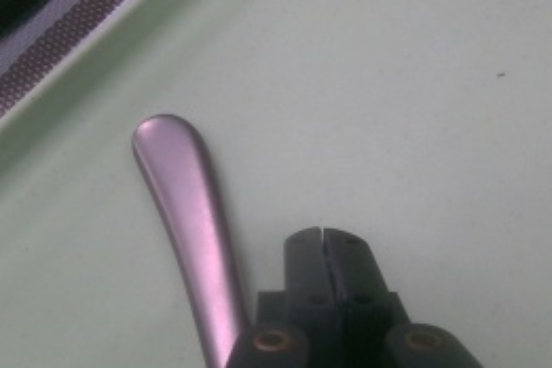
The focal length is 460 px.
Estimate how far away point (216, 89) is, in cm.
13.3
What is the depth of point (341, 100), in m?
0.13
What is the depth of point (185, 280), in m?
0.12
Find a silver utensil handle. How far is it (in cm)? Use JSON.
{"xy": [189, 216], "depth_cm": 11.9}
